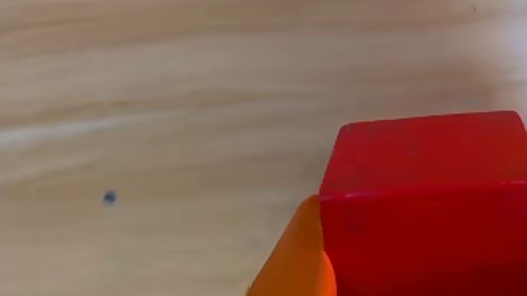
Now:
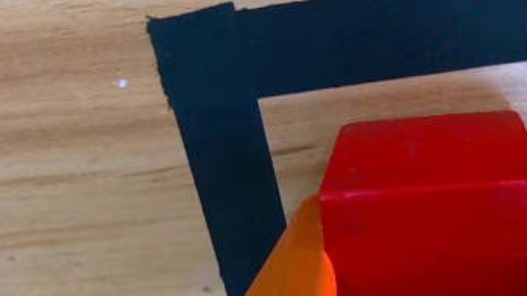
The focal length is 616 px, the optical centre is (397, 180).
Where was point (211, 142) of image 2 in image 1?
out of view
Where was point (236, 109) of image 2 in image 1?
out of view
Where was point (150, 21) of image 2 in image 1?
out of view
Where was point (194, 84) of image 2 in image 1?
out of view
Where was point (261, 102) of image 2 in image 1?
out of view
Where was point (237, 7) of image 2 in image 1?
out of view
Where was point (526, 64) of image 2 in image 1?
out of view
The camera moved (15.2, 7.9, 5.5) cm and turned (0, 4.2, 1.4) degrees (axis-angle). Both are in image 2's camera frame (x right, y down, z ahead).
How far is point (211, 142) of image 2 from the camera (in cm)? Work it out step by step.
Same point in image 1: out of view, so can't triangulate
Depth by eye ≈ 14.5 cm
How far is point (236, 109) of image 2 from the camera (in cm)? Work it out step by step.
Same point in image 1: out of view, so can't triangulate
Depth by eye ≈ 14.2 cm
